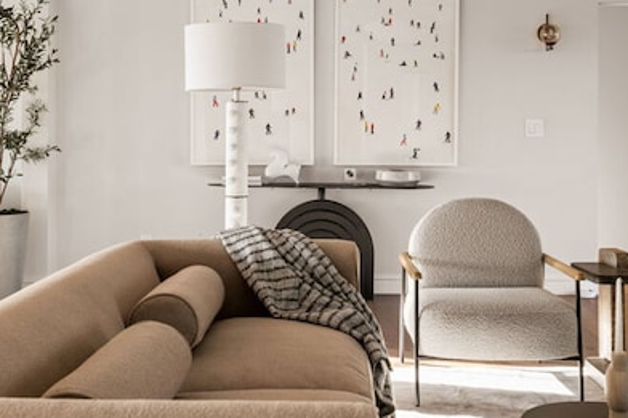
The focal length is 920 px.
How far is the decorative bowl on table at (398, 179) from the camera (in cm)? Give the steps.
Edge pixels: (375, 178), (421, 178)
True span ≈ 30.5 cm
Span in pixels = 421 − 375 = 46 px
Depth = focal length × true span / span in pixels = 920 × 30.5 / 46 = 610.0 cm
